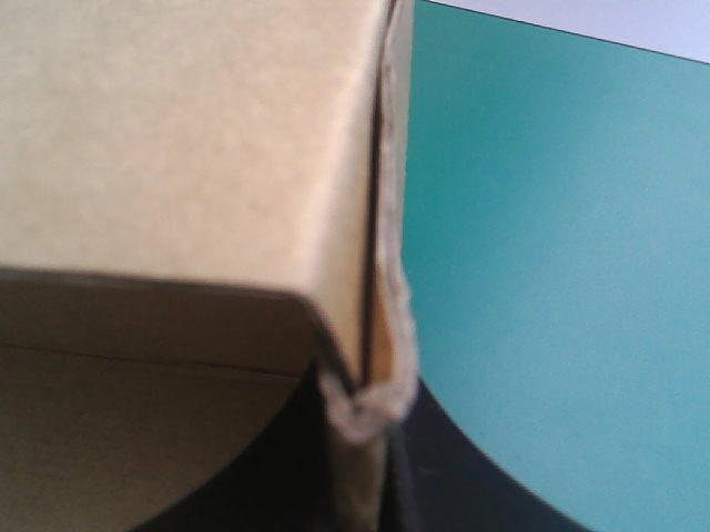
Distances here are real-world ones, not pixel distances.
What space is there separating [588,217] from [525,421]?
0.108 meters

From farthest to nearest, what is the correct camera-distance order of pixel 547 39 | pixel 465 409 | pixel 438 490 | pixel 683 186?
1. pixel 547 39
2. pixel 683 186
3. pixel 465 409
4. pixel 438 490

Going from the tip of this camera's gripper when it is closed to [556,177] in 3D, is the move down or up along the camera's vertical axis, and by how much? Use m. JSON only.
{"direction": "up", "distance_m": 0.065}

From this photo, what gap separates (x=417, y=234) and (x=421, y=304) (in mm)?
40

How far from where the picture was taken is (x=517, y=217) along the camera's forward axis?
275 millimetres

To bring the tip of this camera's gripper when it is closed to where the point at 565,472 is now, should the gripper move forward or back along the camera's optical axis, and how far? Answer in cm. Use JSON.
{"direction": "forward", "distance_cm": 8.7}

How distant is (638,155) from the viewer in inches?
11.32

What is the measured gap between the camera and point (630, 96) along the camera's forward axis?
12.28 inches

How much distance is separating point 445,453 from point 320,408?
0.074 ft

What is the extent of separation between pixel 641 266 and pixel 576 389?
0.069m

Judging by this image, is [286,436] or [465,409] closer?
[286,436]

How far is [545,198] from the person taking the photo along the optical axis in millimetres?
280

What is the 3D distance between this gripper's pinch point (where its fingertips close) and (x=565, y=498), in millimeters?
129

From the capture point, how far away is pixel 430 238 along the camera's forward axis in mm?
276

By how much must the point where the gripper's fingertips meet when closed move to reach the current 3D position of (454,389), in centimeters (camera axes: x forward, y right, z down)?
(10.9, 4.1, 3.1)

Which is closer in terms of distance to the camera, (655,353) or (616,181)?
(655,353)

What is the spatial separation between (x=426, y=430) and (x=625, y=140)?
0.861 ft

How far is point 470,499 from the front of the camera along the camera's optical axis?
66 mm

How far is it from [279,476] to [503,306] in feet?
0.640

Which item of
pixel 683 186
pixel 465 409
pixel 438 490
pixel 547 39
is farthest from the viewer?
pixel 547 39

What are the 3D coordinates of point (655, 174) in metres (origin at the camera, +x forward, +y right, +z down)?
(0.280, 0.152, -0.033)

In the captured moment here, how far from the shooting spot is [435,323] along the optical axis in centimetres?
24.9

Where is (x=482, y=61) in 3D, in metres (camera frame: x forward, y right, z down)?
(0.348, 0.081, -0.113)

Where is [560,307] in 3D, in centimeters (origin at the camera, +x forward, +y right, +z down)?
(24.7, 9.3, 3.0)

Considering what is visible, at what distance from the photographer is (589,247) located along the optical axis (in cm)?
26.2

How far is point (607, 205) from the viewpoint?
10.76 inches
